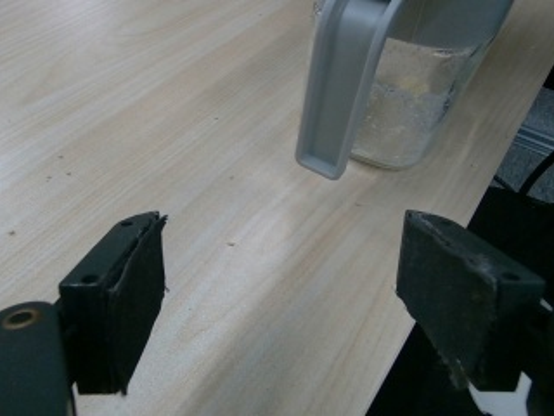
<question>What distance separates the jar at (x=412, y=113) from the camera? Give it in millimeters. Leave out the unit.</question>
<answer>169</answer>
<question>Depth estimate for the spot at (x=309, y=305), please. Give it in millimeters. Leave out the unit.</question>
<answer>154</answer>
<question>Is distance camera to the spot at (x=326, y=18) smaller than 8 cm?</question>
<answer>no</answer>
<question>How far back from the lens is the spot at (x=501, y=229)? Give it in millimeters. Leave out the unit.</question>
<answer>316</answer>
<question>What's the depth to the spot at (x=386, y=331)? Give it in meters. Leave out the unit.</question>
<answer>0.150</answer>
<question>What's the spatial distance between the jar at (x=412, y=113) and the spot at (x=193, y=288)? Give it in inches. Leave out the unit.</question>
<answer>4.8</answer>
